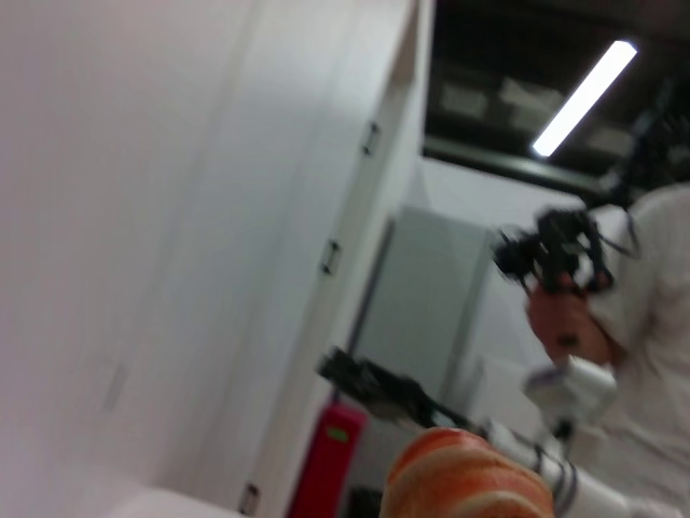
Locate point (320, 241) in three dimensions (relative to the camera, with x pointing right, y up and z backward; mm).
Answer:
(-35, 43, -1355)

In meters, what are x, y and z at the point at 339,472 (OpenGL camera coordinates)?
(0.004, -0.735, -2.303)

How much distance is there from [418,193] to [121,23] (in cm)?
260.5

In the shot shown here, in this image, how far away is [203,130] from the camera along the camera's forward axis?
0.573m

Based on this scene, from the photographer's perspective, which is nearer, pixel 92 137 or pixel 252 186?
pixel 92 137

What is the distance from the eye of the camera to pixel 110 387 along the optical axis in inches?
21.39

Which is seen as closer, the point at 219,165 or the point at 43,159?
the point at 43,159

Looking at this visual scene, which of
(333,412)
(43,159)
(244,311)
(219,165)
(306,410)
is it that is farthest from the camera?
(333,412)

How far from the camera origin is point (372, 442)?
244.6 cm

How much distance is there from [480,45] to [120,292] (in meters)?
2.931

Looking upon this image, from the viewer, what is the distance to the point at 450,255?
102.87 inches

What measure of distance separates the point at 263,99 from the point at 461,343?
6.596 feet

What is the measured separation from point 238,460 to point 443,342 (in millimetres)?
1523

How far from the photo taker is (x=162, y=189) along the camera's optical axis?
20.78 inches

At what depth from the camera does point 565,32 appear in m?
2.841

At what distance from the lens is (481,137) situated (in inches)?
148.85

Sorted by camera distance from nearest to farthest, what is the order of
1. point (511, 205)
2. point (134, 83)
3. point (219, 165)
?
point (134, 83) → point (219, 165) → point (511, 205)

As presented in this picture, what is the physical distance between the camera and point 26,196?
36.3cm

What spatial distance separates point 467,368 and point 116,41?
2.380 meters

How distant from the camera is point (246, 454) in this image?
1.226 m

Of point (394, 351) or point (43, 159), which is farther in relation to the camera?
point (394, 351)

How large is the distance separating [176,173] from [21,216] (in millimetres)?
191

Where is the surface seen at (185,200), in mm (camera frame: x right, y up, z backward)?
(-135, 55, -583)
